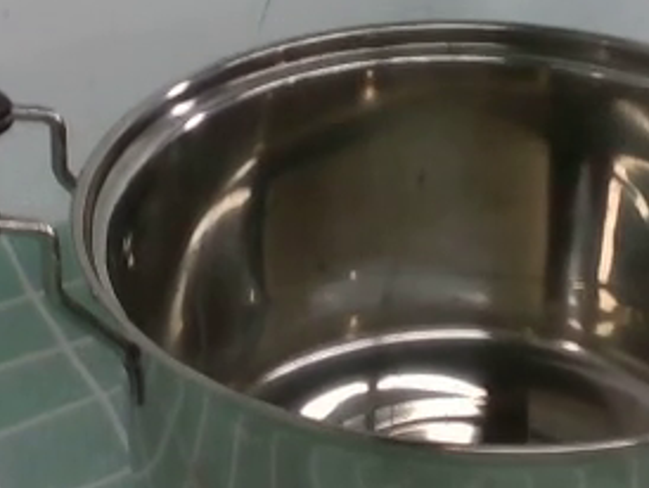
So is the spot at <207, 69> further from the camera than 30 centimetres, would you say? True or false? True
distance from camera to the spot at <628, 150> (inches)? Somewhere near 19.6 inches.
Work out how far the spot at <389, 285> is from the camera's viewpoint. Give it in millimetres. It's roughly 536 millimetres from the lens.
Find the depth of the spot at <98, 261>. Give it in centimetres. That's 39.5 centimetres.
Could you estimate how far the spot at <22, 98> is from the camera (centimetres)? Approximately 60.7 centimetres.
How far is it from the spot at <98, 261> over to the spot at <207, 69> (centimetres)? They're about 11.3 centimetres apart.
